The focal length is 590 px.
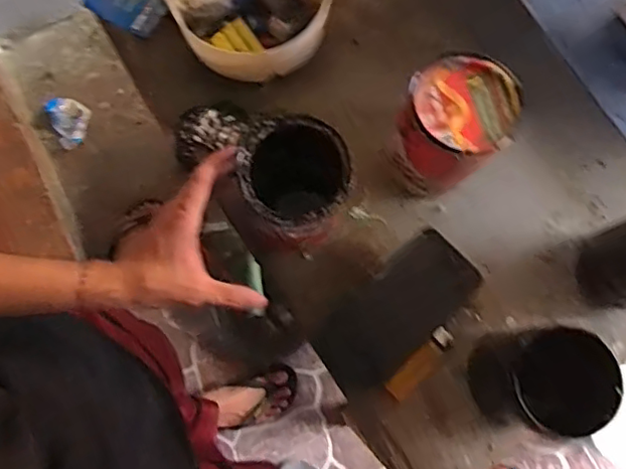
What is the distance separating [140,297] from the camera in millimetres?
485

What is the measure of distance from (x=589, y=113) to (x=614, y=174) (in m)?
0.076

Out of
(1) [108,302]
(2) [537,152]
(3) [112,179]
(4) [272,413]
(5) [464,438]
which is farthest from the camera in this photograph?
(3) [112,179]

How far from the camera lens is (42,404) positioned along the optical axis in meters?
0.449

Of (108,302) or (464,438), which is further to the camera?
(464,438)

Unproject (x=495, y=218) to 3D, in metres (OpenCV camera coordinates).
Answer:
(0.196, -0.018, 0.647)

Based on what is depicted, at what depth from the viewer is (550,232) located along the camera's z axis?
0.649 meters

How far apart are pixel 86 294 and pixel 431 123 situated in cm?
32.6

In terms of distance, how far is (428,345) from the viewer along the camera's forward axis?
61.1 cm

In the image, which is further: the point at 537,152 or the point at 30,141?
the point at 30,141

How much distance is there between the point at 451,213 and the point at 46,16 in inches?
54.19

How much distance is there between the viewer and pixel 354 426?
1.374 metres

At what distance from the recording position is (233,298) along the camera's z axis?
504 millimetres

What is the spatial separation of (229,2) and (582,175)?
43.1 cm

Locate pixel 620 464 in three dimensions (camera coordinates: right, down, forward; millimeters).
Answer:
(623, 465, 1281)

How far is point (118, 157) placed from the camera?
1534 millimetres

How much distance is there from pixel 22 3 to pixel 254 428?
4.039 ft

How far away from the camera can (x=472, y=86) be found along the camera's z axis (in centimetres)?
53.1

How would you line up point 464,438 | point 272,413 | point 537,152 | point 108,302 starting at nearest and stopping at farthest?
point 108,302, point 464,438, point 537,152, point 272,413

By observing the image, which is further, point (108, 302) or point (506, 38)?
point (506, 38)

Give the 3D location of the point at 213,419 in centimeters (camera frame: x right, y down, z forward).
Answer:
(-13.2, 24.2, 79.4)

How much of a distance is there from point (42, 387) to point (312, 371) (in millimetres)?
992

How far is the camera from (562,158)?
668 mm
